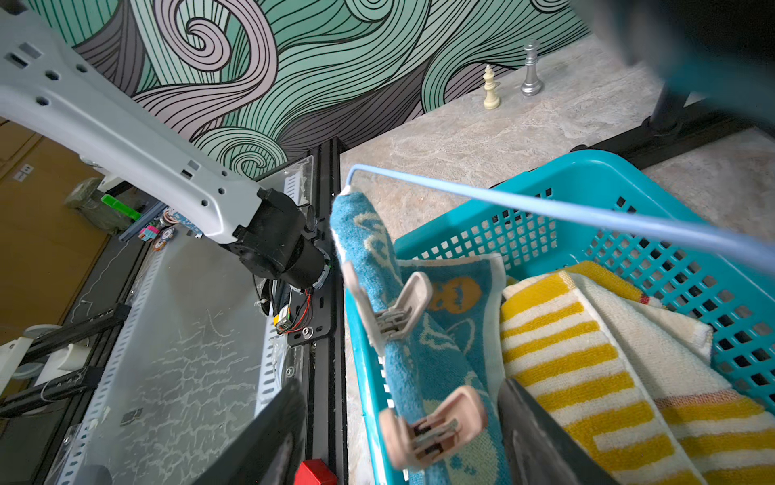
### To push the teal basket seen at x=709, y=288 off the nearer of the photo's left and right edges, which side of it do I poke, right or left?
left

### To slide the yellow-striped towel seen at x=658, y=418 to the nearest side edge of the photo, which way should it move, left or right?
right

